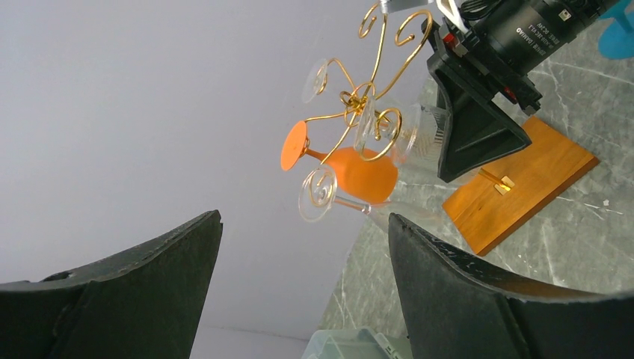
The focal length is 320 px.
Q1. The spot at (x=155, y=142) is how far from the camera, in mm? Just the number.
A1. 617

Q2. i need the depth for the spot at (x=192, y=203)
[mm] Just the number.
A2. 667

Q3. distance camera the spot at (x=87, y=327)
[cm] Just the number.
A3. 6.3

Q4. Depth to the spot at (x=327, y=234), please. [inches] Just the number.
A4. 31.5

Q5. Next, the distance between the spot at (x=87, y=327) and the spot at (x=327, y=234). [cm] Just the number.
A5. 74.8

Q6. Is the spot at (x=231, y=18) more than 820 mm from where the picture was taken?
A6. no

